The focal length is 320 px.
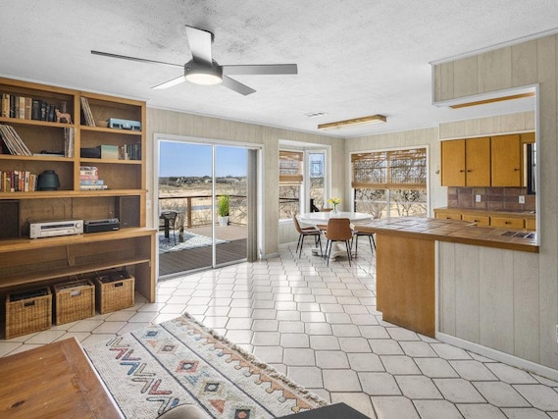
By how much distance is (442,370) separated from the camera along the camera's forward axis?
2436mm

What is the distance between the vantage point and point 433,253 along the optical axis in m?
2.93

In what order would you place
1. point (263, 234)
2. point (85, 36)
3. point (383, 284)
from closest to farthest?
point (85, 36), point (383, 284), point (263, 234)

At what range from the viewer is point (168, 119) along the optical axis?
4.70 m

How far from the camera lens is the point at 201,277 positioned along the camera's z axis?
4970 mm

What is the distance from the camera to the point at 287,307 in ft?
12.2

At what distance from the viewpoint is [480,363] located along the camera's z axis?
2.52m

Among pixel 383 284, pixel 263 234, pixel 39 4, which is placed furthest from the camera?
pixel 263 234

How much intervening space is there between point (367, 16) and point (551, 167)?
172 centimetres

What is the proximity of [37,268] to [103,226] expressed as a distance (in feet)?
2.68

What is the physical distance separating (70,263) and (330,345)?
311 centimetres

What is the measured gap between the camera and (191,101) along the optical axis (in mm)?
4349

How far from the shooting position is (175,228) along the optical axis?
223 inches

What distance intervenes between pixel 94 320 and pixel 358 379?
277cm

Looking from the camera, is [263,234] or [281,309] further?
[263,234]

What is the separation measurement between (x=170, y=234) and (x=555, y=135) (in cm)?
512

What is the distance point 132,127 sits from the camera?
4.02 m

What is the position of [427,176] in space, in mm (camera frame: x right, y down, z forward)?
(2996, -672, 6443)

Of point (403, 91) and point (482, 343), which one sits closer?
point (482, 343)

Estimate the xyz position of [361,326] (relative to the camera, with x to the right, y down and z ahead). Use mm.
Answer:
(828, 1173, 3217)

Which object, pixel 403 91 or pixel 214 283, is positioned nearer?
pixel 403 91

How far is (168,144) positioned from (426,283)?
12.8 ft

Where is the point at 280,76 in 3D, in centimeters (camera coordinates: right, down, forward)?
(2, -137, 332)
